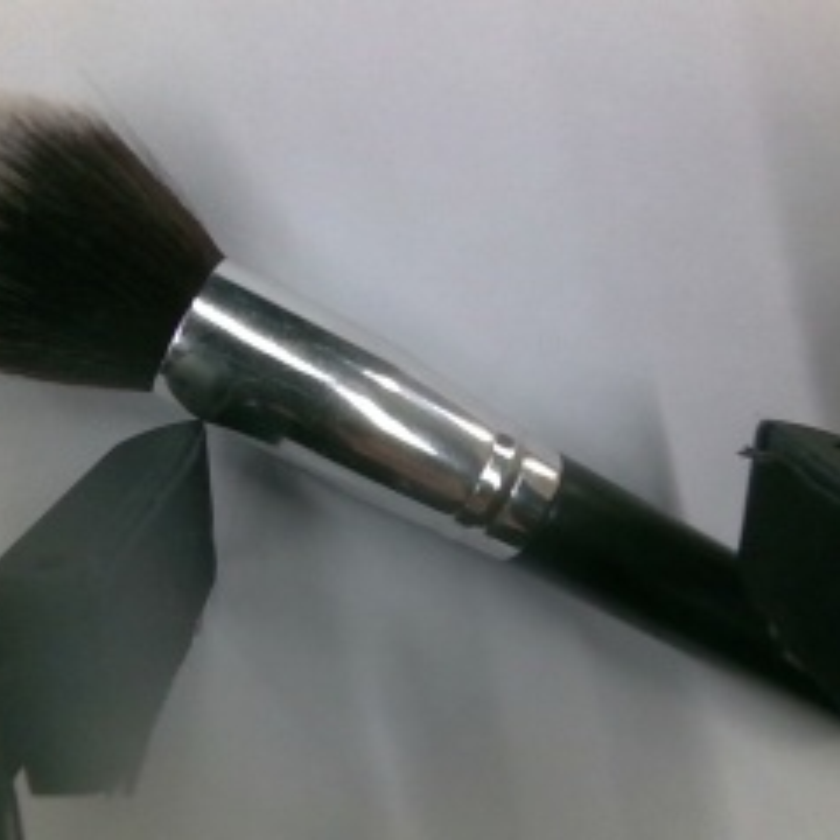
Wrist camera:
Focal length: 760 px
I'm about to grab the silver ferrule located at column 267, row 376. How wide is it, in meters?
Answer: 0.017 m.
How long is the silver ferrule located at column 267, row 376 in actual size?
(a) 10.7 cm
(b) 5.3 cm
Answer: (b) 5.3 cm
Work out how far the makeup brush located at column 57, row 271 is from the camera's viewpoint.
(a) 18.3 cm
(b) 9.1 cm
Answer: (b) 9.1 cm
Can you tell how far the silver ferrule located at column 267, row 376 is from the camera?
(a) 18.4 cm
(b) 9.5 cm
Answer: (b) 9.5 cm
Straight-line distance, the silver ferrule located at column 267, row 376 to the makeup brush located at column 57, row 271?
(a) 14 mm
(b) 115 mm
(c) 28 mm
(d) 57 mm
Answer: (c) 28 mm
